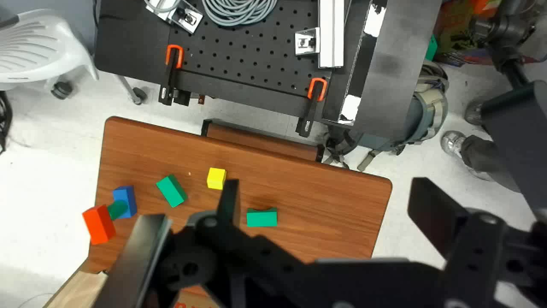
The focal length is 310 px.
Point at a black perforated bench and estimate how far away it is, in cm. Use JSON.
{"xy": [239, 56], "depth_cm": 57.2}
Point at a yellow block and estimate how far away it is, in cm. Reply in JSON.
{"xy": [216, 179], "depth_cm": 59.9}
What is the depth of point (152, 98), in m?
1.375
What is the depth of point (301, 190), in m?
0.633
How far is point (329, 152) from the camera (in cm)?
122.8
